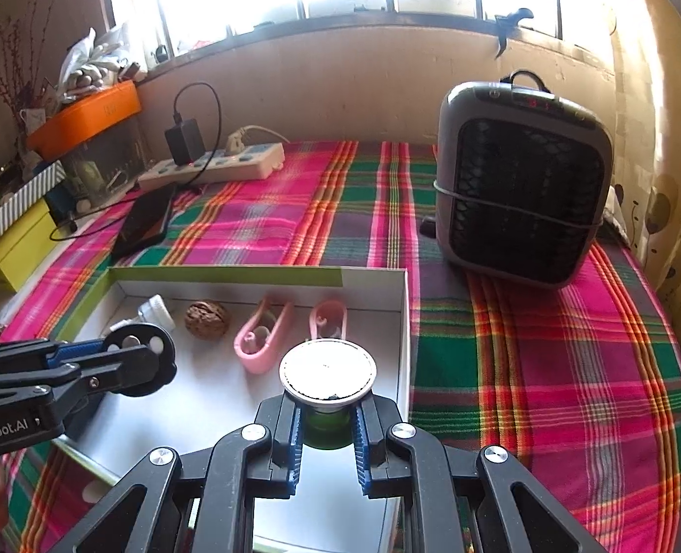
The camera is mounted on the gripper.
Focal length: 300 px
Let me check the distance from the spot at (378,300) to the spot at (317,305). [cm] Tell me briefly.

Straight line: 4 centimeters.

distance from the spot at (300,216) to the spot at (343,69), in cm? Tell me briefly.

That's roughly 30 centimeters.

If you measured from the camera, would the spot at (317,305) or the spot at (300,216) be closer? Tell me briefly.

The spot at (317,305) is closest.

